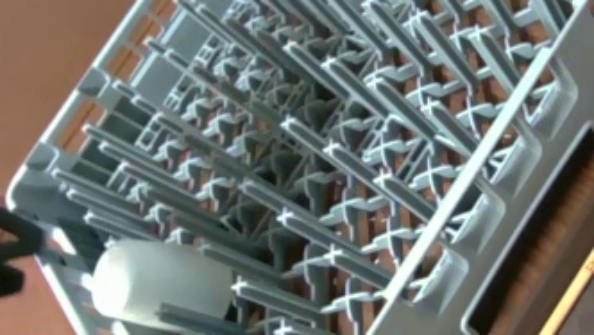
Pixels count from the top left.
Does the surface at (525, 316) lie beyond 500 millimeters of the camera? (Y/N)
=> N
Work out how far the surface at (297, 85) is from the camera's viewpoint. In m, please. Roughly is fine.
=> It's 0.56 meters away.
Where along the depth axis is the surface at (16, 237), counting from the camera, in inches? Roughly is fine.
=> It's about 14 inches away.
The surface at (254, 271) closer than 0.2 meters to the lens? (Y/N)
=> N
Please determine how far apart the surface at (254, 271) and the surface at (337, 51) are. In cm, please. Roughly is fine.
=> Approximately 22 centimeters.
